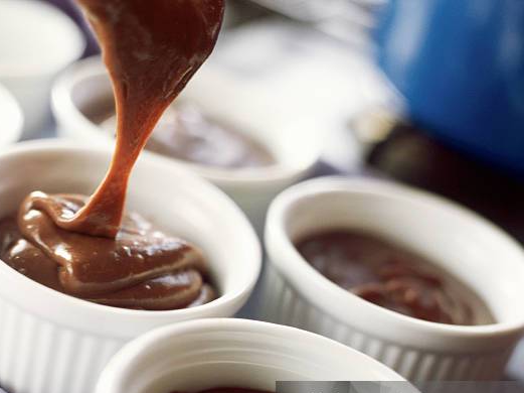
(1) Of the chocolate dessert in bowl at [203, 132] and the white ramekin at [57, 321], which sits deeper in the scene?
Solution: The chocolate dessert in bowl.
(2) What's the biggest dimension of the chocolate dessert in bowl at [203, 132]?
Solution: 93 mm.
